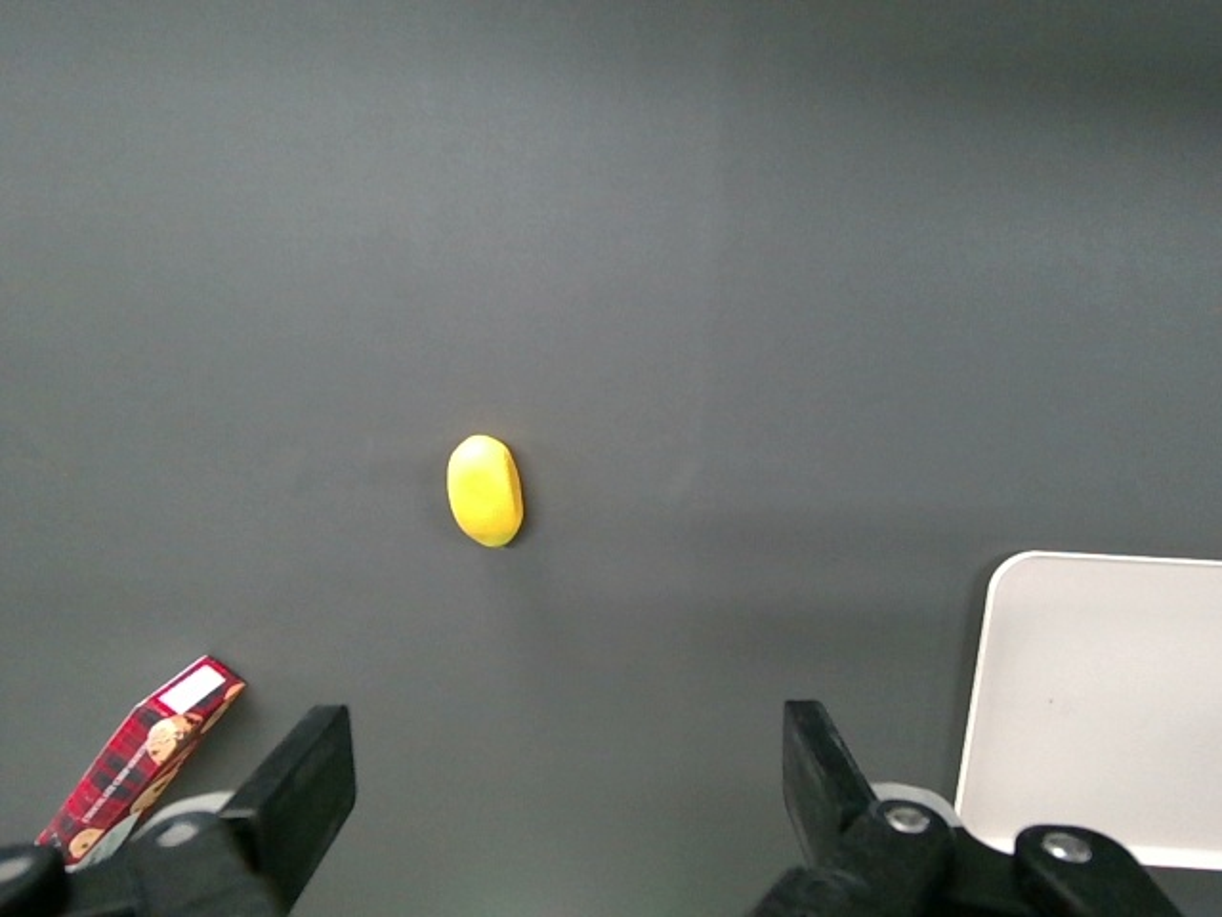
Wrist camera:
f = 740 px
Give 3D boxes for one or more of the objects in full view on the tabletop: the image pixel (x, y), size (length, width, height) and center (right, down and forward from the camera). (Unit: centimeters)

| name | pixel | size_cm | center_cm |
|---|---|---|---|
| yellow oval object | [482, 472] | [8.2, 5.0, 3.3] | [-9.3, 2.4, 55.7] |

